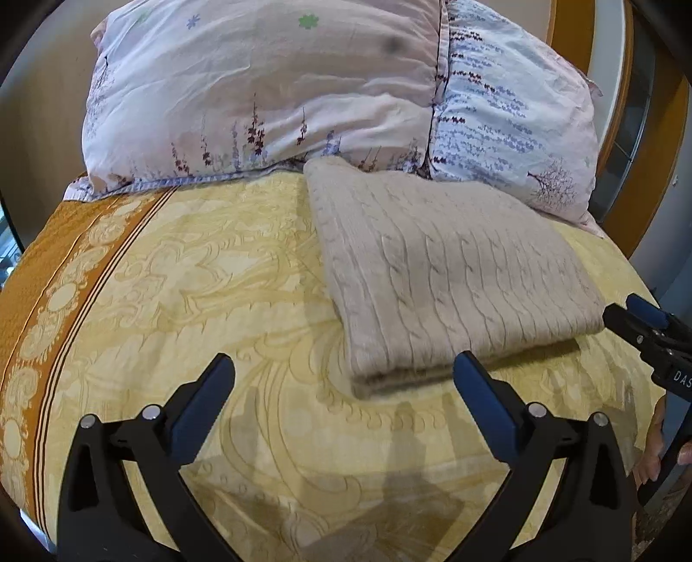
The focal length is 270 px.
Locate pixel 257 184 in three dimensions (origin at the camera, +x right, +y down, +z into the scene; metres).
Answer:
(-0.101, -0.114, 0.284)

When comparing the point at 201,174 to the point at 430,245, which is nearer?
the point at 430,245

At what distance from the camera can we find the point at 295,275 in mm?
187

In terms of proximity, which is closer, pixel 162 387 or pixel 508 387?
pixel 508 387

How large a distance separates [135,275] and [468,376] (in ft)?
0.789

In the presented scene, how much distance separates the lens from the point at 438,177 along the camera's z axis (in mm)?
325

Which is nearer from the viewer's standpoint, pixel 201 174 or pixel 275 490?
pixel 275 490

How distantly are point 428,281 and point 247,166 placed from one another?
0.843 feet

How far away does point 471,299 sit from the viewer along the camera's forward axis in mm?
144

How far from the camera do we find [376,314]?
11.8cm

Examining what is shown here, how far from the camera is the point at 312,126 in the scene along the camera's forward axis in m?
0.265

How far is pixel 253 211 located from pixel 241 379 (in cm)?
17.3

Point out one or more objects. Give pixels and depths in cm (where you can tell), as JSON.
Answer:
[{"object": "beige cable-knit sweater", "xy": [450, 277]}, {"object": "yellow patterned bedspread", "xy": [182, 285], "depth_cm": 16.9}]

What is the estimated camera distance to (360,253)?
0.448 ft

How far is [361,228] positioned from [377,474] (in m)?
0.129

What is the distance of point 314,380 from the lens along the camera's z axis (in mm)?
132

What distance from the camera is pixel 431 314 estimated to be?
0.442 ft

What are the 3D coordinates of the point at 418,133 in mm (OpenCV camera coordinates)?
(97, -197, 303)
